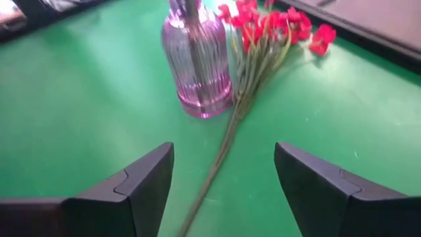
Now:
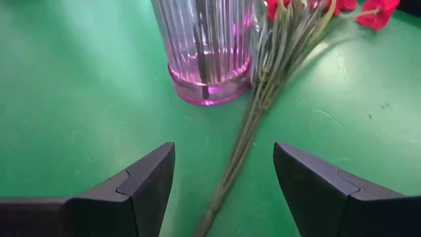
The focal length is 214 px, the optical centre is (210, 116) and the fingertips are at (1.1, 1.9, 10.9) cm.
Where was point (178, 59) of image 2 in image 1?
[183, 88]
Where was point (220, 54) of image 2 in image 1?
[209, 86]
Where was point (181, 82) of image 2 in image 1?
[187, 103]
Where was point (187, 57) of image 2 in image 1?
[189, 87]
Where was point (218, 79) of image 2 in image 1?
[209, 101]
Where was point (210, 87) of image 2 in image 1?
[206, 106]
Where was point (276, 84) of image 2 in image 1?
[248, 100]
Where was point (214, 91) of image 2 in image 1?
[209, 108]
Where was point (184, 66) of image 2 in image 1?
[187, 92]
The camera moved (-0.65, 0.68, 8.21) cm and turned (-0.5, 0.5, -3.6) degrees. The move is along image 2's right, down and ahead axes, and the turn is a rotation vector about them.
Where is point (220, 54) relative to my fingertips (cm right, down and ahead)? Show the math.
Same point in image 1: (209, 86)
Lens distortion: small
With the camera's turn undone = (209, 86) rotated by (0.5, -0.5, 3.6) degrees = (209, 84)
Disparity in y = 84 - 54 = 30 px
Pixels from centre = 84 - 116 = -32 px
Depth = (focal length * move down - pixels from centre * move ahead) / disparity = (214 * 0.68 - (-32) * 8.21) / 30 = (145.52 - (-262.72)) / 30 = 408.24 / 30 = 13.6 cm
Right of the camera = (x - centre x) * depth / focal length = (220 - 210) * 13.6 / 214 = 0.6 cm
Down from the camera = (y - centre y) * depth / focal length = (54 - 116) * 13.6 / 214 = -3.9 cm
Offset = (right, down, depth) - fingertips = (0.6, -3.9, 13.6) - (1.1, 1.9, 10.9) = (-0.5, -5.8, 2.7) cm
If I closed now, would that point be between the fingertips? no
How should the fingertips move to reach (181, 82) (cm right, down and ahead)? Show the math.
Same point in image 1: (187, 103)
Lens distortion: small
With the camera's turn undone = (187, 103) rotated by (0.5, -0.5, 3.6) degrees = (186, 100)
Disparity in y = 100 - 82 = 18 px
Pixels from centre = 100 - 116 = -16 px
Depth = (focal length * move down - pixels from centre * move ahead) / disparity = (214 * 0.68 - (-16) * 8.21) / 18 = (145.52 - (-131.36)) / 18 = 276.88 / 18 = 15.4 cm
Right of the camera = (x - centre x) * depth / focal length = (181 - 210) * 15.4 / 214 = -2.1 cm
Down from the camera = (y - centre y) * depth / focal length = (82 - 116) * 15.4 / 214 = -2.4 cm
Offset = (right, down, depth) - fingertips = (-2.1, -2.4, 15.4) - (1.1, 1.9, 10.9) = (-3.2, -4.3, 4.5) cm
If I closed now, would that point be between the fingertips? no
